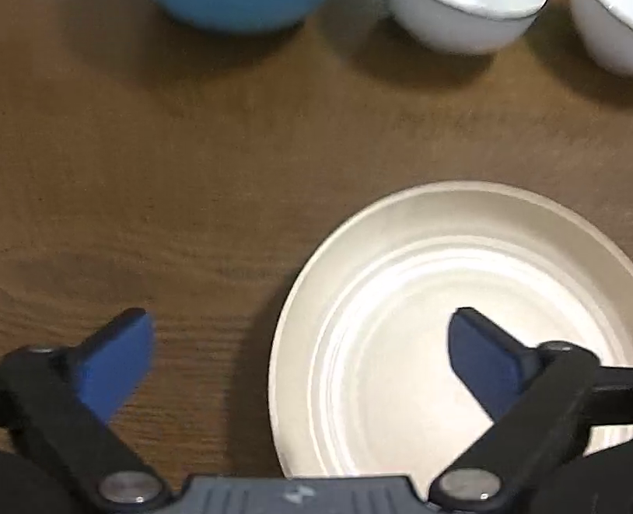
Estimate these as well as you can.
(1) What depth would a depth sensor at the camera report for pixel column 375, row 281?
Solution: 26.1 cm.
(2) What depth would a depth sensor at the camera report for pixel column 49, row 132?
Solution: 28.5 cm.
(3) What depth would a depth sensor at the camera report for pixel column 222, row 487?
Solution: 6.4 cm.
